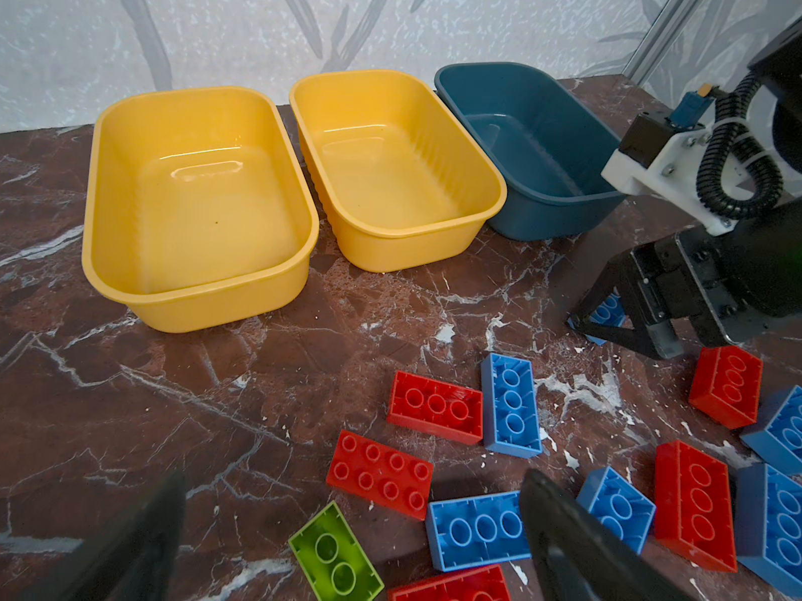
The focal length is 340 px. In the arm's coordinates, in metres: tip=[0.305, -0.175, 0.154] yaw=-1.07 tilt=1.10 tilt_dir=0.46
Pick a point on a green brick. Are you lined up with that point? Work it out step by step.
Green brick: pixel (341, 574)
Spot straight below the gripper: (329, 531)
Offset right in the picture: about 0.007 m
Offset up in the picture: about -0.019 m
Picture right, in the arm's axes = (cos(yaw), sin(yaw)) = (cos(-1.07), sin(-1.07)) = (0.480, -0.877)
Picture up, in the arm's axes = (-sin(yaw), cos(yaw)) = (0.877, 0.480)
Move = offset right * picture right + offset up * picture up = 0.007 * (0.480, -0.877) + (-0.019) * (0.877, 0.480) = (-0.013, -0.015) m
Target = tip + move = (0.305, -0.175) + (-0.013, -0.015) = (0.292, -0.190) m
Distance to move = sqrt((-0.013)^2 + (-0.015)^2) = 0.01985 m
Lined up (within 0.02 m)? 0.01985 < 0.02, so yes
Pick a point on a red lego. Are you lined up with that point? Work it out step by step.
Red lego: pixel (692, 491)
Spot straight below the gripper: (329, 531)
Offset right in the picture: about 0.241 m
Offset up in the picture: about 0.020 m
Picture right, in the arm's axes = (cos(yaw), sin(yaw)) = (cos(-1.07), sin(-1.07)) = (0.480, -0.877)
Picture up, in the arm's axes = (-sin(yaw), cos(yaw)) = (0.877, 0.480)
Move = offset right * picture right + offset up * picture up = 0.241 * (0.480, -0.877) + 0.020 * (0.877, 0.480) = (0.133, -0.202) m
Target = tip + move = (0.305, -0.175) + (0.133, -0.202) = (0.438, -0.377) m
Distance to move = sqrt(0.133^2 + (-0.202)^2) = 0.242 m
Lined up (within 0.02 m)? 0.242 >= 0.02, so no
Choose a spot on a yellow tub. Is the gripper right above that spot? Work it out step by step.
Yellow tub: pixel (201, 232)
Spot straight below the gripper: (329, 531)
Offset right in the picture: about -0.131 m
Offset up in the picture: about 0.229 m
Picture right, in the arm's axes = (cos(yaw), sin(yaw)) = (cos(-1.07), sin(-1.07)) = (0.480, -0.877)
Picture up, in the arm's axes = (-sin(yaw), cos(yaw)) = (0.877, 0.480)
Move = offset right * picture right + offset up * picture up = -0.131 * (0.480, -0.877) + 0.229 * (0.877, 0.480) = (0.138, 0.225) m
Target = tip + move = (0.305, -0.175) + (0.138, 0.225) = (0.443, 0.050) m
Distance to move = sqrt(0.138^2 + 0.225^2) = 0.264 m
Lined up (within 0.02 m)? 0.264 >= 0.02, so no
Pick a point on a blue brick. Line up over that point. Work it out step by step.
Blue brick: pixel (512, 430)
Spot straight below the gripper: (329, 531)
Offset right in the picture: about 0.131 m
Offset up in the picture: about 0.057 m
Picture right, in the arm's axes = (cos(yaw), sin(yaw)) = (cos(-1.07), sin(-1.07)) = (0.480, -0.877)
Picture up, in the arm's axes = (-sin(yaw), cos(yaw)) = (0.877, 0.480)
Move = offset right * picture right + offset up * picture up = 0.131 * (0.480, -0.877) + 0.057 * (0.877, 0.480) = (0.113, -0.088) m
Target = tip + move = (0.305, -0.175) + (0.113, -0.088) = (0.418, -0.263) m
Distance to move = sqrt(0.113^2 + (-0.088)^2) = 0.143 m
Lined up before the move (within 0.02 m)? 0.143 >= 0.02, so no
